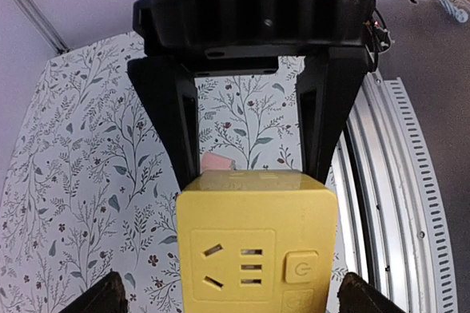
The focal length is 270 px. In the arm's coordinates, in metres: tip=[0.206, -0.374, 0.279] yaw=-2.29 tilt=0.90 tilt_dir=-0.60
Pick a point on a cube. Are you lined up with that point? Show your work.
Cube: pixel (253, 251)
Where the gripper would land if it went straight down: (232, 292)
Offset right in the image ~ 0.008 m
Offset up in the image ~ 0.015 m
Image right, in the arm's axes = (cos(yaw), sin(yaw)) = (cos(-2.29), sin(-2.29)) = (-0.659, -0.752)
Image up, in the arm's axes = (-sin(yaw), cos(yaw)) = (0.752, -0.659)
Move = offset right * image right + offset up * image up = 0.008 * (-0.659, -0.752) + 0.015 * (0.752, -0.659) = (0.006, -0.016) m
New position = tip + move = (0.206, -0.374) + (0.006, -0.016) = (0.212, -0.390) m
Distance to move = sqrt(0.006**2 + (-0.016)**2) = 0.017 m
Lined up (within 0.02 m)? 0.017 < 0.02, so yes
